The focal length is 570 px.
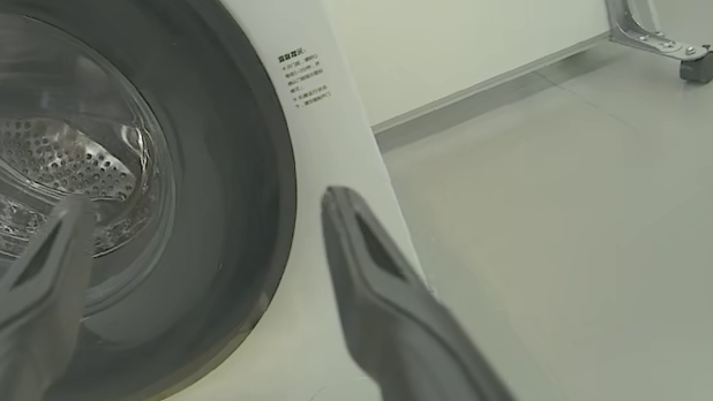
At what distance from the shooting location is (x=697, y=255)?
0.81 meters

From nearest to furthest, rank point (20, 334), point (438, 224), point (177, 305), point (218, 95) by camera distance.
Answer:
1. point (20, 334)
2. point (218, 95)
3. point (177, 305)
4. point (438, 224)

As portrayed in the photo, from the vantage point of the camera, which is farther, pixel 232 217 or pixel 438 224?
pixel 438 224

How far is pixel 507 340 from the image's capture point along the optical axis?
30.39 inches

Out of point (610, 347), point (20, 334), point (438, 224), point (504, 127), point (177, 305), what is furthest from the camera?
point (504, 127)

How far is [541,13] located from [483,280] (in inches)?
22.68

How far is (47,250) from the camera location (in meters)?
0.09

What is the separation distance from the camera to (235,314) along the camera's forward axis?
48.0 centimetres

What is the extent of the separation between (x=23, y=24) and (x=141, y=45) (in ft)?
0.33

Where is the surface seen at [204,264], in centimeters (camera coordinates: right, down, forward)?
(-12.3, 5.3, 46.6)

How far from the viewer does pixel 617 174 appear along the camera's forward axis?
97.3cm

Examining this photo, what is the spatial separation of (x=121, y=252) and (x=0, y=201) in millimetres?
136

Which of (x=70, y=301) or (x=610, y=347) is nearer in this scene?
(x=70, y=301)

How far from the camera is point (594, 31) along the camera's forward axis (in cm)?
121.2

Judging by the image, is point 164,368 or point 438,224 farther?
point 438,224

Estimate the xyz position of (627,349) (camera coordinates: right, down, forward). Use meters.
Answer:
(0.281, 0.156, 0.723)

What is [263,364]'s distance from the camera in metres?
0.57

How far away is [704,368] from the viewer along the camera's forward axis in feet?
2.24

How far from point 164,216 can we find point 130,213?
0.132 ft

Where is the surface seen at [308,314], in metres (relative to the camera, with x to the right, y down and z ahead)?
(-0.046, 0.103, 0.549)

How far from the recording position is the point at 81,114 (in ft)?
1.51

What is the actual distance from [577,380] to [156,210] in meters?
0.49

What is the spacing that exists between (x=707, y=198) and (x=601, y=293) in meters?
0.21
